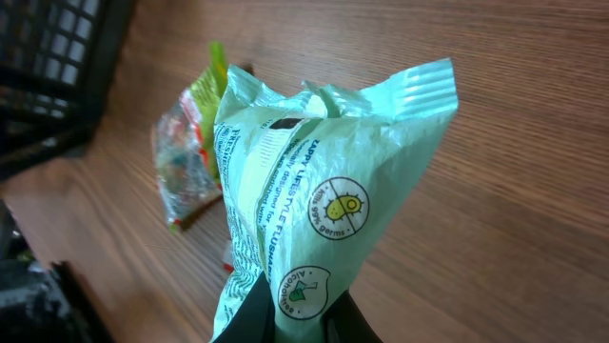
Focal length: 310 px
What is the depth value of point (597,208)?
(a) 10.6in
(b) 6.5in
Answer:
b
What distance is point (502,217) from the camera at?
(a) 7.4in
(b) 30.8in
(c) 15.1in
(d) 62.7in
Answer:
a
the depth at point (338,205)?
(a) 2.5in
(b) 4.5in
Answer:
a
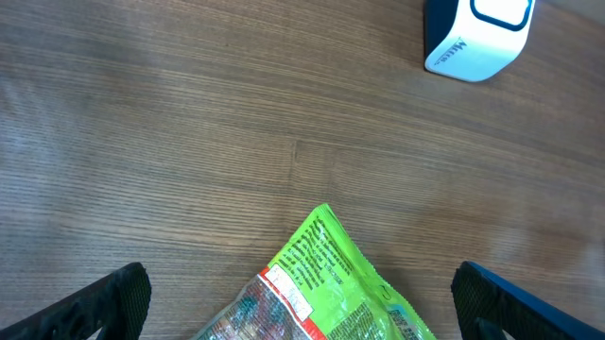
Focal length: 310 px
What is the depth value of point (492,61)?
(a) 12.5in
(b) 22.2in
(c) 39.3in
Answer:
a
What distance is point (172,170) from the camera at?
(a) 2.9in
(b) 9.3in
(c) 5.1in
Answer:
b
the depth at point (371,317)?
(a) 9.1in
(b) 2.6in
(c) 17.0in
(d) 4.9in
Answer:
a
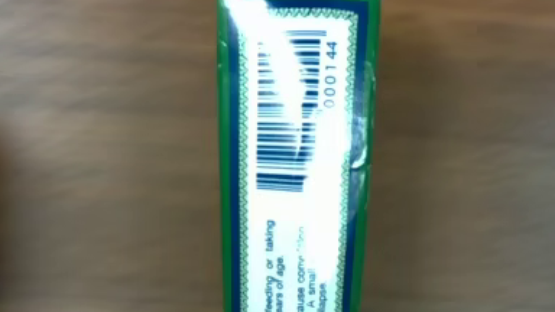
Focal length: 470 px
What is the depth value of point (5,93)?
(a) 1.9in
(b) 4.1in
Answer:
b
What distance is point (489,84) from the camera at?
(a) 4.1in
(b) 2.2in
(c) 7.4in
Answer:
a
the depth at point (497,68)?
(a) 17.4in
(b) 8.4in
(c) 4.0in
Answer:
c
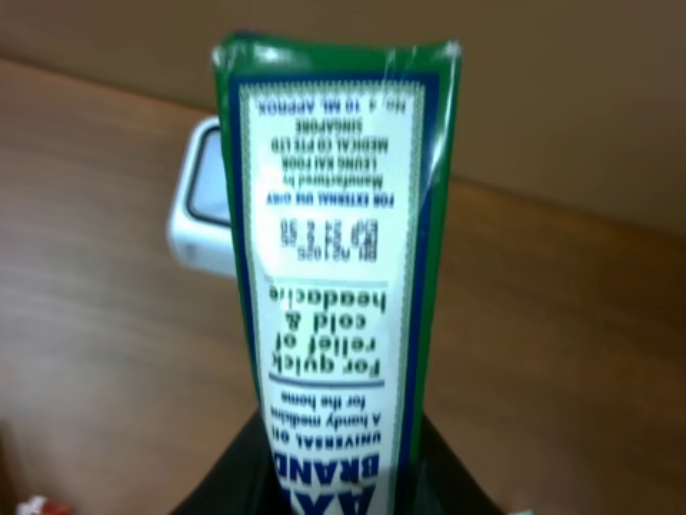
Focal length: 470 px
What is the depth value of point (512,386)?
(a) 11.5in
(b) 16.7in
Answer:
b
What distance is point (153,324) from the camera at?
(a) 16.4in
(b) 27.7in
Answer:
a
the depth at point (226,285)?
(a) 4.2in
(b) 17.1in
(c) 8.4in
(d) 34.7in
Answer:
b
